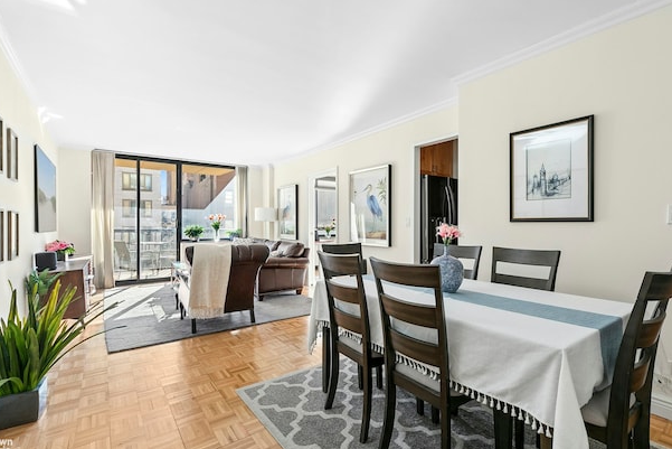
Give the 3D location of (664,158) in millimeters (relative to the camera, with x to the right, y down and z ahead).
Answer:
(1972, -395, 1994)

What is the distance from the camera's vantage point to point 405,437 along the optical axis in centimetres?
180

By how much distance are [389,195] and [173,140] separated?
3.47 metres

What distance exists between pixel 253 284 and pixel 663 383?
3.43m

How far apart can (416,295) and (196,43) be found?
7.70 feet

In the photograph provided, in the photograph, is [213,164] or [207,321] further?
[213,164]

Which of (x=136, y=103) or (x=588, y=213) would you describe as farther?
(x=136, y=103)

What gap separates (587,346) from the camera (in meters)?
1.17

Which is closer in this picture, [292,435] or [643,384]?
[643,384]

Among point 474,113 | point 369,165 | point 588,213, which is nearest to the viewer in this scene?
point 588,213

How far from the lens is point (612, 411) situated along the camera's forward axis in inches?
45.6

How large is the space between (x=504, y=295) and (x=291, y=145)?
14.9 feet

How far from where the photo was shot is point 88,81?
3196mm

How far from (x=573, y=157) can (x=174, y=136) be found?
4947mm

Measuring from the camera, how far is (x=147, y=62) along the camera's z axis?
9.16 ft

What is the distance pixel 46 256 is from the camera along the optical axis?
3806 mm

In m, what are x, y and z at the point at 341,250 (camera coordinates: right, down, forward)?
(0.05, 0.21, 2.75)

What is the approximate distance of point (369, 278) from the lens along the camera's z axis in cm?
230

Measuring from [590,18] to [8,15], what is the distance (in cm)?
378

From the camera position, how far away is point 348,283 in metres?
2.12

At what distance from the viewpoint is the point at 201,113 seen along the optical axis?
4.07 m

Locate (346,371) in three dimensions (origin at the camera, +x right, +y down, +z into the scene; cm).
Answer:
(8, 116, 266)

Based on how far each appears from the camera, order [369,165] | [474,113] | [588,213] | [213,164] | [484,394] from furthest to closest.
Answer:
[213,164]
[369,165]
[474,113]
[588,213]
[484,394]
